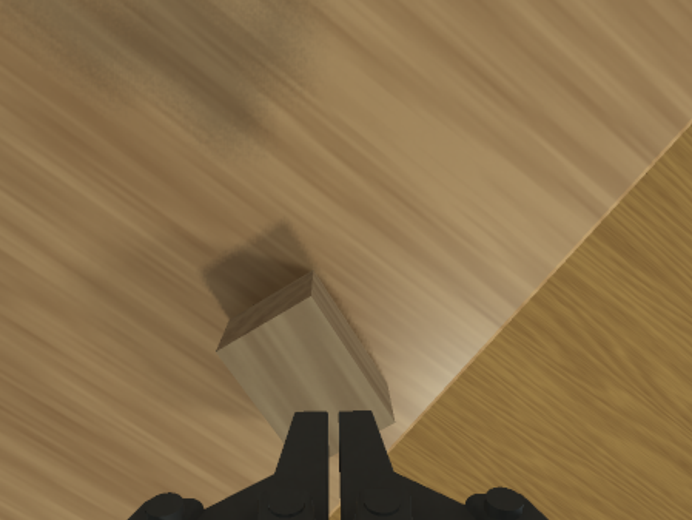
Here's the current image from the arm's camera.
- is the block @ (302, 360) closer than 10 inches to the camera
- Yes.
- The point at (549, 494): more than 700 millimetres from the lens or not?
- Yes.
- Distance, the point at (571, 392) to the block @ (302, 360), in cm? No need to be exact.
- About 103 centimetres.
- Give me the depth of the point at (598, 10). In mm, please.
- Maybe 150 millimetres.
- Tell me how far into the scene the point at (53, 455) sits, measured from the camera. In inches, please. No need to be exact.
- It's roughly 7 inches from the lens.
